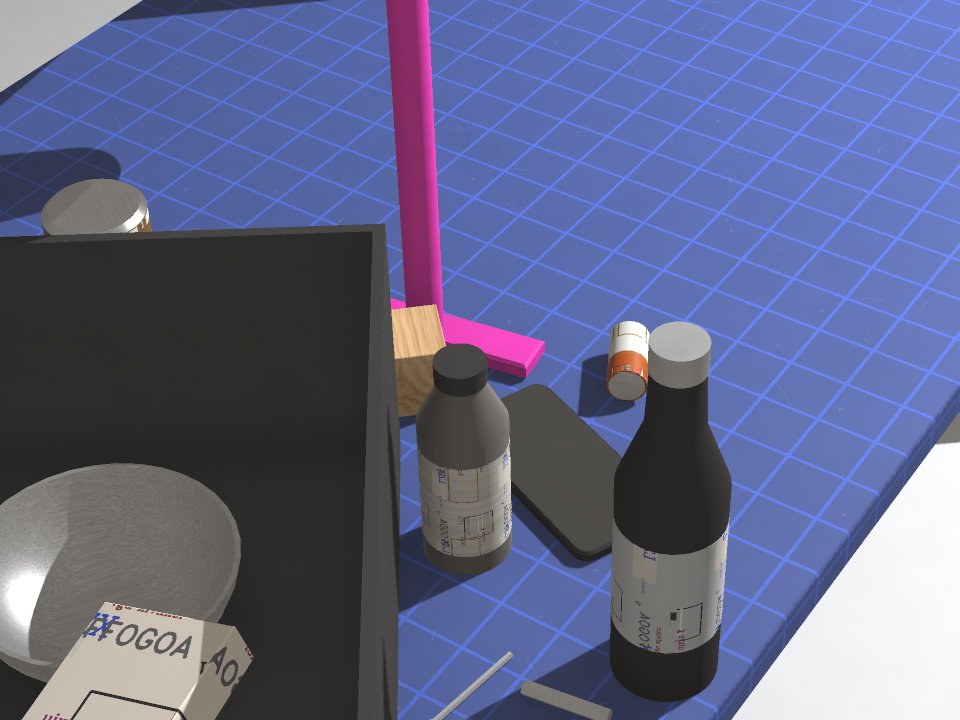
[request] the depth at the bowl near 108,556 in inches?
[reply] approx. 45.4 in
[request] distance camera the battery near 628,361
Report lengths in inches.
[reply] approx. 49.4 in
[request] What's the depth to the point at 649,515 in inches?
[reply] approx. 39.0 in
[request] Ranking the point at 134,676 and the point at 317,586 by distance from the camera, which comes out farther?
[reply] the point at 317,586
[request] Compare the point at 614,458 with the point at 948,661: which one is closer to the camera?
[reply] the point at 614,458
[request] At what distance from the camera does the bottle near 464,465 appear in inches?
[reply] approx. 43.2 in
